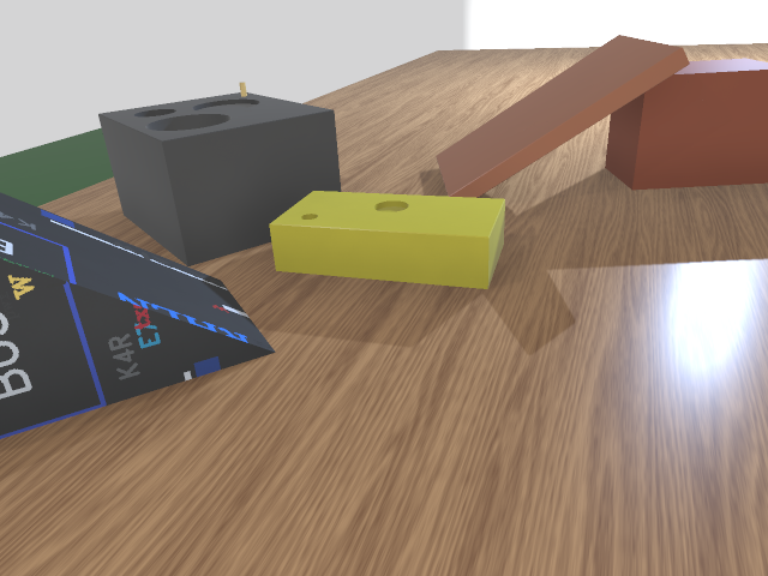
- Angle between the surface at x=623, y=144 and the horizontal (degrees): 90
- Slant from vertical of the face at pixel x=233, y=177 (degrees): 0
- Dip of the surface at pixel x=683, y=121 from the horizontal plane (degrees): 90
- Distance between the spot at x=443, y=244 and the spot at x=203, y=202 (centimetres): 14
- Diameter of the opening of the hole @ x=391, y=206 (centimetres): 2
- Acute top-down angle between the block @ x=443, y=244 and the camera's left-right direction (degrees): 17
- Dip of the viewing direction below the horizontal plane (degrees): 26
